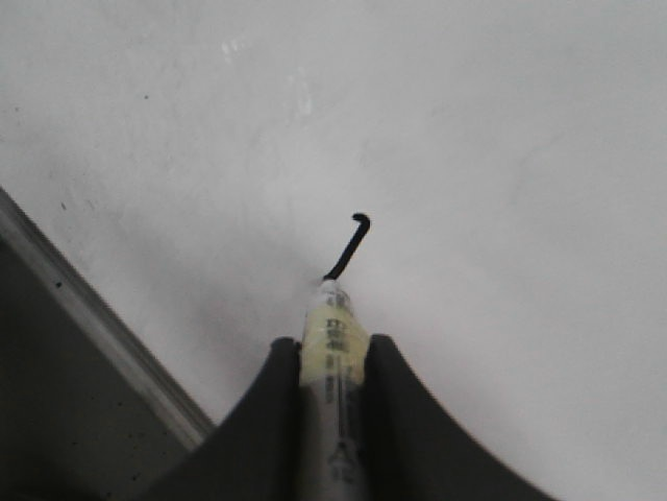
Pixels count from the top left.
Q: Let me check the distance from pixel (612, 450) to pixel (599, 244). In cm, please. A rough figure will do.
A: Around 7 cm, point to point.
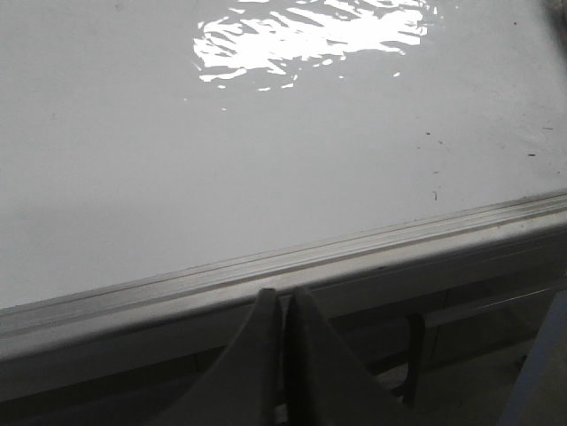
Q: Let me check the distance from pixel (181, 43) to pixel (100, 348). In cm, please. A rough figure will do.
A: Around 14 cm, point to point.
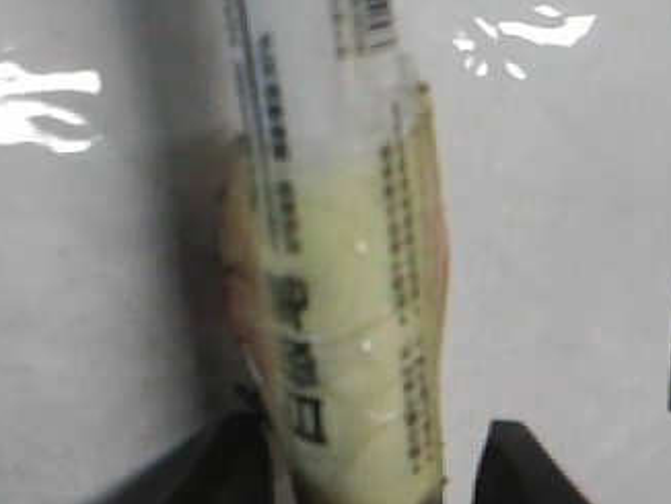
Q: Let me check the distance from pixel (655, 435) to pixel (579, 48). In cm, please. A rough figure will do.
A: Around 7 cm, point to point.
